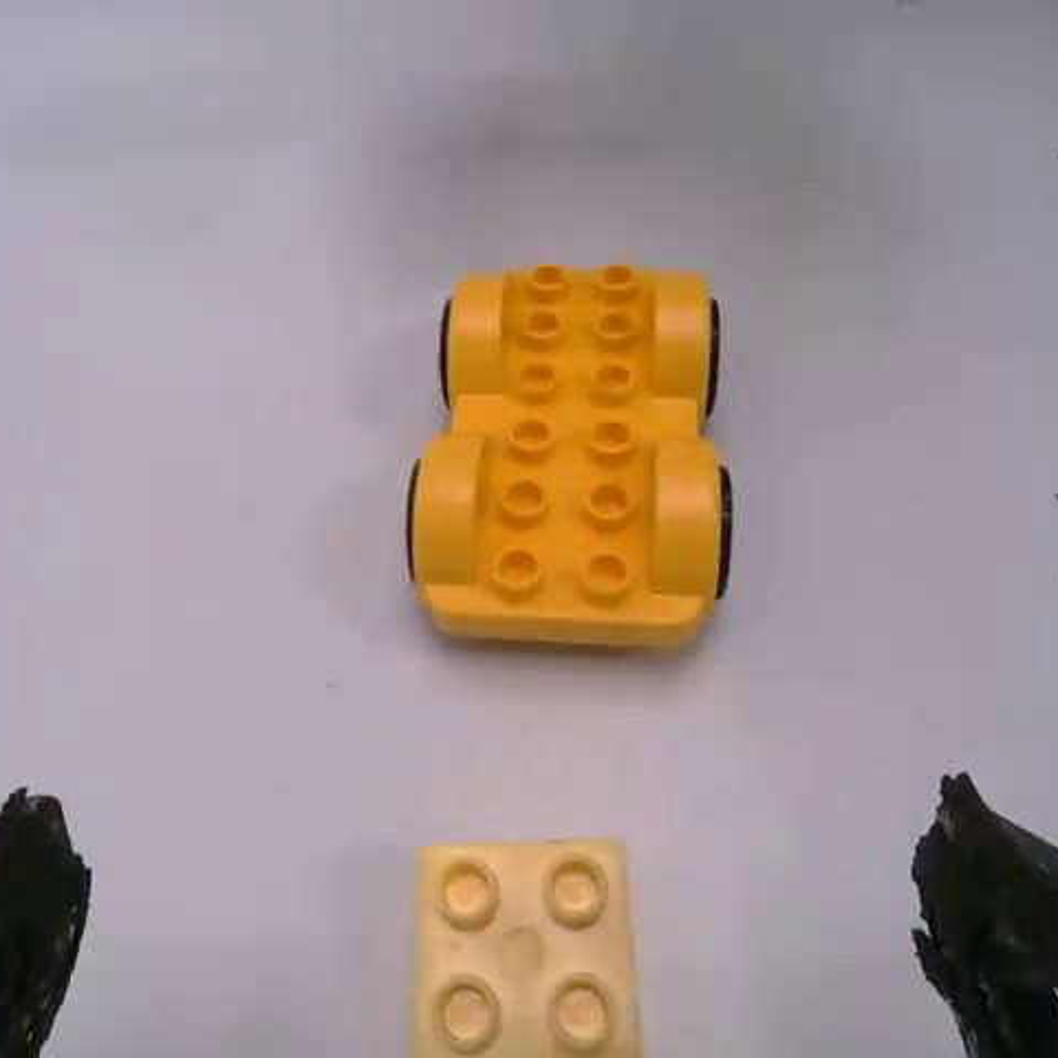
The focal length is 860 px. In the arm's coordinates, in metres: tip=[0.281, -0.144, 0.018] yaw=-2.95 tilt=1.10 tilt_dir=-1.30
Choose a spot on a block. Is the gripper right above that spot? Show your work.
Block: at (525, 955)
Spot straight below the gripper: (528, 922)
Error right in the picture ≈ 0.000 m
Error up in the picture ≈ -0.004 m
Picture right, in the arm's axes = (cos(yaw), sin(yaw)) = (cos(-2.95), sin(-2.95)) = (-0.982, -0.190)
Picture up, in the arm's axes = (-sin(yaw), cos(yaw)) = (0.190, -0.982)
Move = error right · picture right + error up · picture up = 0.000 · (-0.982, -0.190) + (-0.004) · (0.190, -0.982) = (-0.001, 0.004) m
Goal = tip + move = (0.281, -0.144) + (-0.001, 0.004) = (0.280, -0.140) m
Distance to move = √((-0.001)² + 0.004²) = 0.004 m
Lined up (within 0.02 m)? 0.004 < 0.02, so yes
